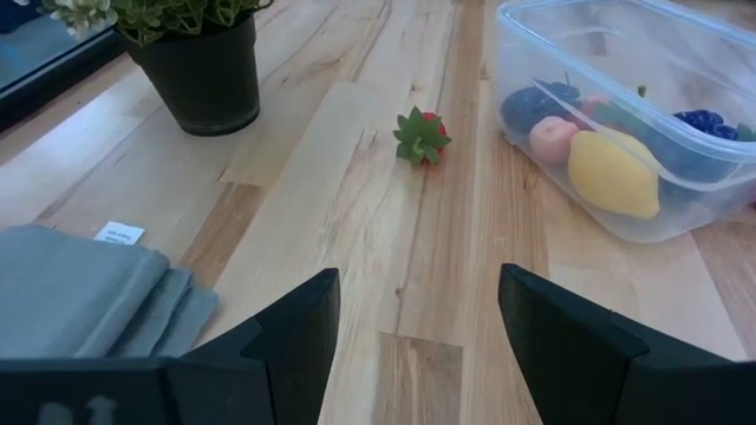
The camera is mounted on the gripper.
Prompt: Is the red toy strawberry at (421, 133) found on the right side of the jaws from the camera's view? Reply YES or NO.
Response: YES

